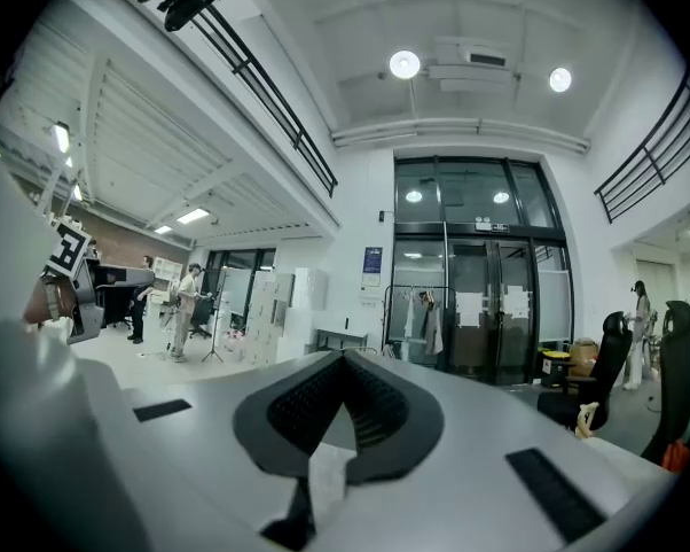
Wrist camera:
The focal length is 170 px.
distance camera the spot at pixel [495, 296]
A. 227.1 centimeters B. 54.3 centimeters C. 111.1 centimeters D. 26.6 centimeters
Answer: A
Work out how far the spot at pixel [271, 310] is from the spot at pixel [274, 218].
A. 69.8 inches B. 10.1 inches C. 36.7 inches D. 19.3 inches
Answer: A
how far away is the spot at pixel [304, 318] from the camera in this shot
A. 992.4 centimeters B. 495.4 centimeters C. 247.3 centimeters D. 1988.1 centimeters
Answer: C
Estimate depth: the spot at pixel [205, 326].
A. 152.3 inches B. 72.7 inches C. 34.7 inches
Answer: A
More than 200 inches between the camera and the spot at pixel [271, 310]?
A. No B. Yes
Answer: A
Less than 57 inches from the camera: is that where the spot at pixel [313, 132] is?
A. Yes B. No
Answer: B
